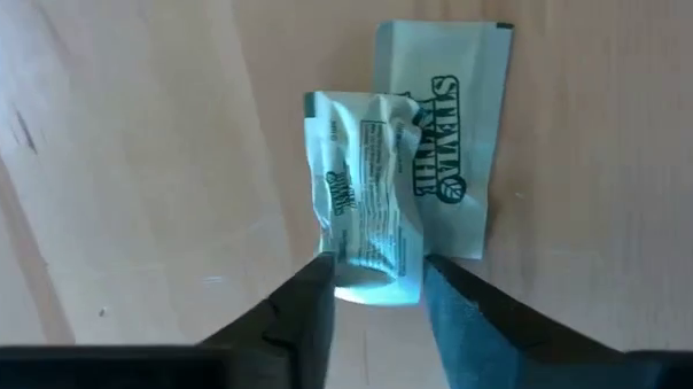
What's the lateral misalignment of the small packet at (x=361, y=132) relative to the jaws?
Left 0.008 metres
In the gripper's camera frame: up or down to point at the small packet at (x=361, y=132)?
Up
